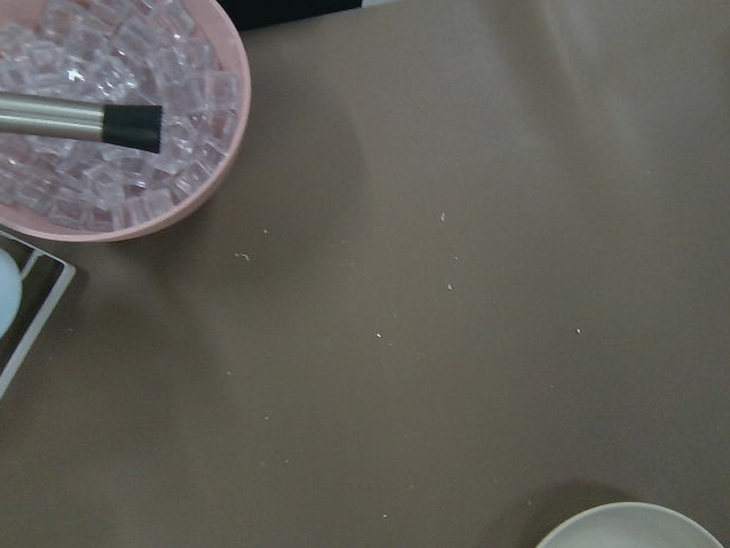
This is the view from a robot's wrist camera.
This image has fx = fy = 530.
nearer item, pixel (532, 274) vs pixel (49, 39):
pixel (49, 39)
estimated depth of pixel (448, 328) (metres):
0.417
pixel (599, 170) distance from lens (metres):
0.449
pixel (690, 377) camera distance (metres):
0.431
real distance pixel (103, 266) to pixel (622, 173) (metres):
0.424
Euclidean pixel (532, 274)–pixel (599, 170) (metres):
0.110
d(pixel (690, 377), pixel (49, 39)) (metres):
0.539
